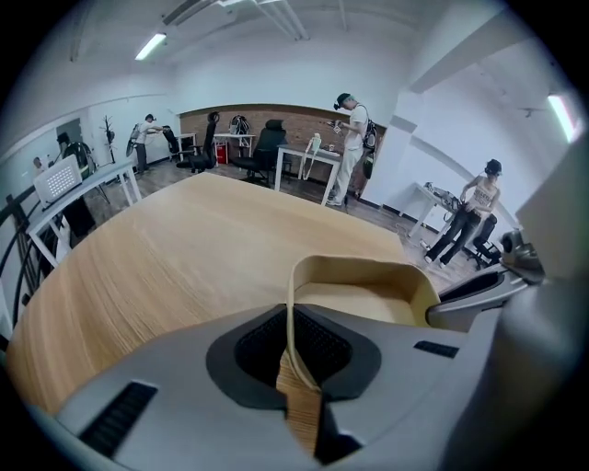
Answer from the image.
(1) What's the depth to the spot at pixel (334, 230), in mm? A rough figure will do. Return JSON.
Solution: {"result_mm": 325}
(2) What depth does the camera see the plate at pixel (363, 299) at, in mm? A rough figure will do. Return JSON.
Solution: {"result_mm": 142}
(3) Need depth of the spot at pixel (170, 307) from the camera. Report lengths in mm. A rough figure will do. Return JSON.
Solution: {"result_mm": 137}
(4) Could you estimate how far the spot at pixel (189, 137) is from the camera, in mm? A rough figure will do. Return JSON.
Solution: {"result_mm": 2891}
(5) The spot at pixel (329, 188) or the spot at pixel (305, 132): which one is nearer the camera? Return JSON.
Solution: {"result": "spot at pixel (329, 188)"}
